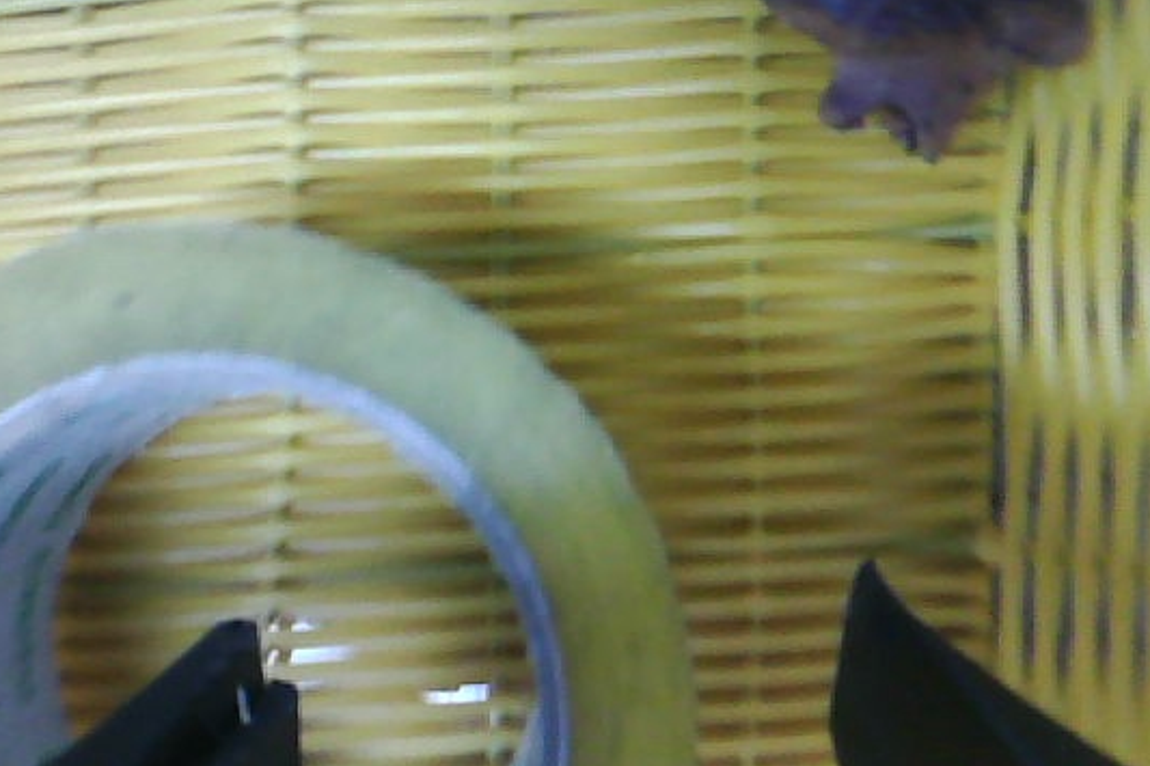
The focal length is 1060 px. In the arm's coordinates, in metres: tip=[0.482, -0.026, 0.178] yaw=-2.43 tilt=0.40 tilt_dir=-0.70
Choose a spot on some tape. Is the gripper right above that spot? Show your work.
Tape: at (5, 402)
Going straight down, the gripper lands at: (564, 691)
Error right in the image: about -0.060 m
Error up in the image: about 0.033 m
Image right, in the arm's axes = (cos(yaw), sin(yaw)) = (cos(-2.43), sin(-2.43)) = (-0.757, -0.653)
Image up, in the arm's axes = (-sin(yaw), cos(yaw)) = (0.653, -0.757)
Move = error right * image right + error up * image up = -0.060 * (-0.757, -0.653) + 0.033 * (0.653, -0.757) = (0.067, 0.014) m
Goal = tip + move = (0.482, -0.026) + (0.067, 0.014) = (0.549, -0.012) m
Length of the move = sqrt(0.067^2 + 0.014^2) = 0.068 m
Lined up (within 0.02 m)? 0.068 >= 0.02, so no
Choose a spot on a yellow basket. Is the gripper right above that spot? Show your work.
Yellow basket: at (849, 350)
Going straight down, the gripper lands at: (564, 691)
Error right in the image: about 0.042 m
Error up in the image: about 0.039 m
Image right, in the arm's axes = (cos(yaw), sin(yaw)) = (cos(-2.43), sin(-2.43)) = (-0.757, -0.653)
Image up, in the arm's axes = (-sin(yaw), cos(yaw)) = (0.653, -0.757)
Move = error right * image right + error up * image up = 0.042 * (-0.757, -0.653) + 0.039 * (0.653, -0.757) = (-0.006, -0.057) m
Goal = tip + move = (0.482, -0.026) + (-0.006, -0.057) = (0.476, -0.083) m
Length of the move = sqrt((-0.006)^2 + (-0.057)^2) = 0.057 m
Lined up (within 0.02 m)? 0.057 >= 0.02, so no
